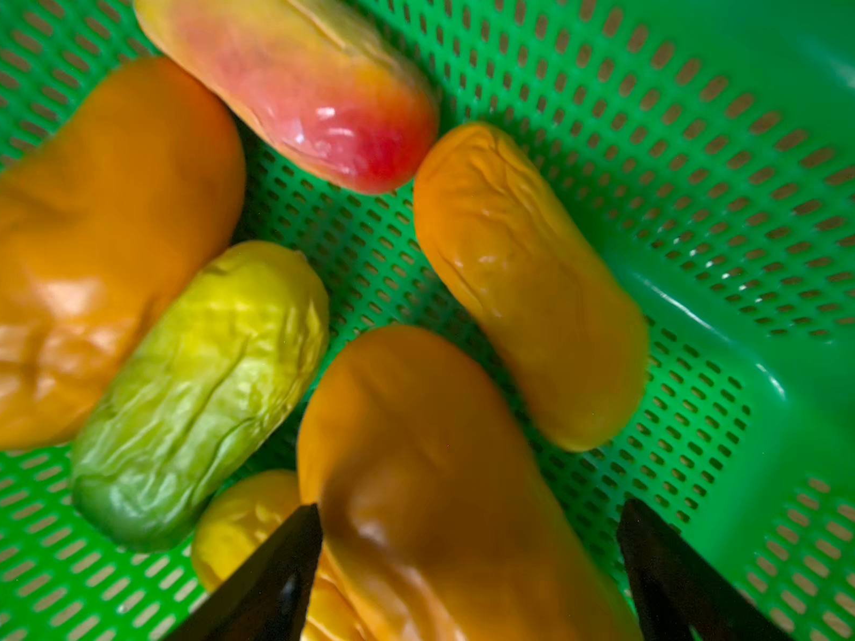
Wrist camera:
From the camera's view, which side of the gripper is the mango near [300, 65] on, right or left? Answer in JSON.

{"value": "left"}

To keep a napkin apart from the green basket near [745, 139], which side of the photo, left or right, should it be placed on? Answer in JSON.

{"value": "left"}

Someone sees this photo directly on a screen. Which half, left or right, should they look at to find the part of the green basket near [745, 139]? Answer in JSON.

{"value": "right"}

